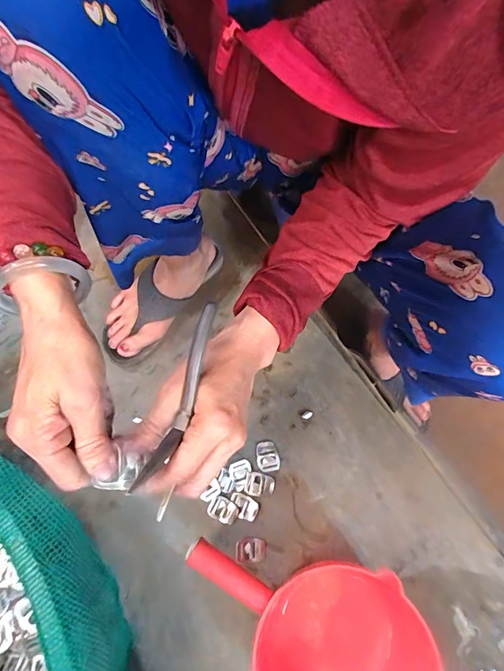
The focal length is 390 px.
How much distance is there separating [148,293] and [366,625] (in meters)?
0.509

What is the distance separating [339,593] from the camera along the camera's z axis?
1.587 feet

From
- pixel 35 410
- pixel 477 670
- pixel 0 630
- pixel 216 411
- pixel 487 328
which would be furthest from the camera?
pixel 477 670

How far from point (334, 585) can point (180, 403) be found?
381mm

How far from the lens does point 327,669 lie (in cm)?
44.0

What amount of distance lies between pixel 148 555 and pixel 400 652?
0.318 meters

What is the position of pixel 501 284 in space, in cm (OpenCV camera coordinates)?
(18.1, -3.7, 28.1)

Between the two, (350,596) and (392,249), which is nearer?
(392,249)

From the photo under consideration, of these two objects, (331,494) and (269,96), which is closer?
(269,96)

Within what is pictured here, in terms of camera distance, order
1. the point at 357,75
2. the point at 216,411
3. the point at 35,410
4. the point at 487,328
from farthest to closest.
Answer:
the point at 487,328 > the point at 216,411 > the point at 35,410 > the point at 357,75

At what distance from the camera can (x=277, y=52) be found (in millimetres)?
164

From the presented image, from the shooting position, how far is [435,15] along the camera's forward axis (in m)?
0.132

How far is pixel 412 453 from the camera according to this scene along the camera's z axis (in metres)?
0.544

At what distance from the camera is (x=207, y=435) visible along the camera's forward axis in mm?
254

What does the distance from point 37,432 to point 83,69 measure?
0.659 feet

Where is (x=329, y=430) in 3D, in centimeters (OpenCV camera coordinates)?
(11.0, 13.4, 54.8)

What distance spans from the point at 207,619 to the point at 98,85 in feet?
1.826

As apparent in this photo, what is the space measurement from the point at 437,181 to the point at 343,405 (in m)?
0.354

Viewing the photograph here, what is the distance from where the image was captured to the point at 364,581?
1.608ft

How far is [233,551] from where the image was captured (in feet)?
1.621

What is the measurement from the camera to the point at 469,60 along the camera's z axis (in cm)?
14.3

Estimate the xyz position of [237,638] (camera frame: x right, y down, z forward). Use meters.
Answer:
(-0.017, 0.368, 0.470)

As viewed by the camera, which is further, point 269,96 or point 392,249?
point 392,249
